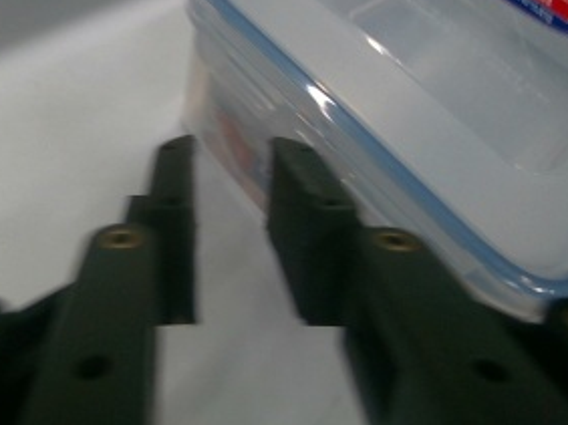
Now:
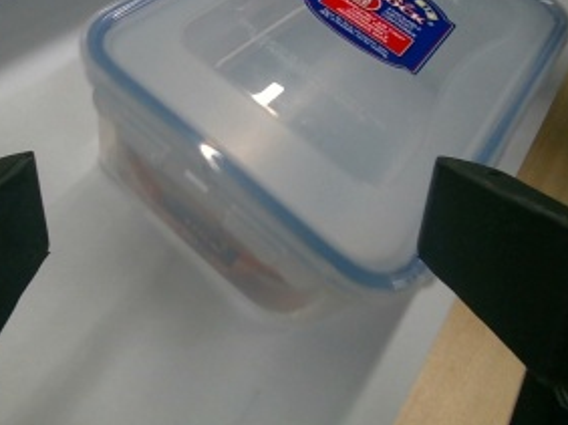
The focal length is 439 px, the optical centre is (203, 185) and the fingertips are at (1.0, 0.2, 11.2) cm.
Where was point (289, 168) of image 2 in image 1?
[426, 137]
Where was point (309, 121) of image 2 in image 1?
[453, 87]
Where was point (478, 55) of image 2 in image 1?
out of view
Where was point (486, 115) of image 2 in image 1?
out of view
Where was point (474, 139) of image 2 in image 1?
out of view
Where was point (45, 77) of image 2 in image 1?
[131, 30]
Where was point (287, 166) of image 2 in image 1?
[423, 134]
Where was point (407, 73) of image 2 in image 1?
out of view
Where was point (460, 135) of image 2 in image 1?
out of view
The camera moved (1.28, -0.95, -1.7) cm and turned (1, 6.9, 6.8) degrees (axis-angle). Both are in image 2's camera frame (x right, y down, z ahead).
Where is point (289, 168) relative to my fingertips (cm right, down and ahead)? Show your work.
Match in image 1: (426, 137)
Lens distortion: small
With the camera's turn undone = (426, 137) rotated by (-1, -6.9, -6.8) degrees = (356, 125)
Shift in x = 356 - 289 = 67 px
Pixels from centre = 356 - 203 = 153 px
Depth = (focal length × move right - pixels from centre × move ahead) / shift = (439 × 1.28 - 153 × (-1.7)) / 67 = (561.92 - (-260.1)) / 67 = 822.02 / 67 = 12.3 cm
Right of the camera = (x - centre x) × depth / focal length = (289 - 203) × 12.3 / 439 = 2.4 cm
Down from the camera = (y - centre y) × depth / focal length = (168 - 185) × 12.3 / 439 = -0.5 cm
Offset = (right, down, depth) - fingertips = (2.4, -0.5, 12.3) - (1.0, 0.2, 11.2) = (1.4, -0.7, 1.1) cm
Would the fingertips close on that exact spot? maybe
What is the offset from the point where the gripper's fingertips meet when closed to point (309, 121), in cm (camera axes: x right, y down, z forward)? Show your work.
Match in image 1: (453, 87)
Lens distortion: small
With the camera's turn undone = (453, 87) rotated by (-1, -6.9, -6.8) degrees = (375, 76)
Shift in x = 375 - 309 = 66 px
Pixels from centre = 375 - 203 = 172 px
Depth = (focal length × move right - pixels from centre × move ahead) / shift = (439 × 1.28 - 172 × (-1.7)) / 66 = (561.92 - (-292.4)) / 66 = 854.32 / 66 = 12.9 cm
Right of the camera = (x - centre x) × depth / focal length = (309 - 203) × 12.9 / 439 = 3.1 cm
Down from the camera = (y - centre y) × depth / focal length = (121 - 185) × 12.9 / 439 = -1.9 cm
Offset = (right, down, depth) - fingertips = (3.1, -1.9, 12.9) - (1.0, 0.2, 11.2) = (2.1, -2.1, 1.7) cm
Would the fingertips close on that exact spot? no
